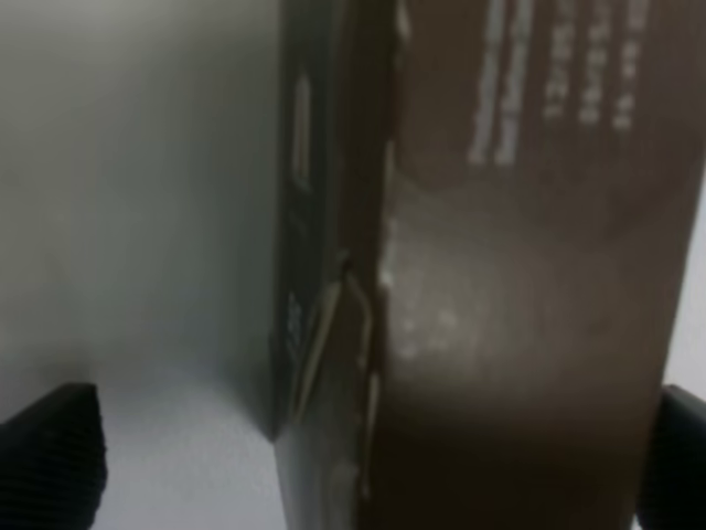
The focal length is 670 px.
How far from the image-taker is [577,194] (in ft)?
0.206

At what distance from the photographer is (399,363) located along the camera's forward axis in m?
0.064

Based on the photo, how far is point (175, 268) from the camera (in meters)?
0.128

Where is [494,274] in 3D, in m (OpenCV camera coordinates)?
(0.013, 0.001, 0.063)

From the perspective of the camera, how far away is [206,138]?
0.124 metres

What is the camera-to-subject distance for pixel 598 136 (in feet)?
0.204

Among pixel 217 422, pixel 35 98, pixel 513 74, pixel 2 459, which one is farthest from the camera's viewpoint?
pixel 217 422

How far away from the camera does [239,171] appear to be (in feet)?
0.414

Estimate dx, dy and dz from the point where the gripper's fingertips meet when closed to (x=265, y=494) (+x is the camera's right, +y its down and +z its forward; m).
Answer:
(-0.021, 0.019, 0.022)

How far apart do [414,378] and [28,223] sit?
0.285 ft

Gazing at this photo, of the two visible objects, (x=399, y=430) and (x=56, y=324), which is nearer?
(x=399, y=430)

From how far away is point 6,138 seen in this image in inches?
4.59

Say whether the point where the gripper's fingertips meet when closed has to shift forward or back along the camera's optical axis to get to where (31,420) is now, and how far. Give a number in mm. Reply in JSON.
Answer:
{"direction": "back", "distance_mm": 21}

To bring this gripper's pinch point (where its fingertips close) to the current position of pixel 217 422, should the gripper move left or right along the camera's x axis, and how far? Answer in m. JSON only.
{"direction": "left", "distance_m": 0.030}

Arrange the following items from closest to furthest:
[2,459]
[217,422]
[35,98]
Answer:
[2,459] → [35,98] → [217,422]

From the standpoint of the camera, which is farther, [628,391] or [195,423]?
[195,423]

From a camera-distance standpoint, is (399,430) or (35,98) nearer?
(399,430)

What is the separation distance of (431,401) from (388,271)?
0.014 m

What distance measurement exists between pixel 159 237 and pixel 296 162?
0.115ft

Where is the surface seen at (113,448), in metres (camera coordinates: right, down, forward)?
(-0.037, 0.028, 0.104)

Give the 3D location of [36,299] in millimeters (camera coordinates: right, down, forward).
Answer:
(-58, 6, 123)

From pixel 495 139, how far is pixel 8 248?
3.78 inches

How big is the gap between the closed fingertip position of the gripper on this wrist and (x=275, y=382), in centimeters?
2.4

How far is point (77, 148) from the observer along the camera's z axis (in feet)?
0.392

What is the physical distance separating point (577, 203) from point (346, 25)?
0.031 meters

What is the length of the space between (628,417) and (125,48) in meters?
0.099

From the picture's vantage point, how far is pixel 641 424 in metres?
0.072
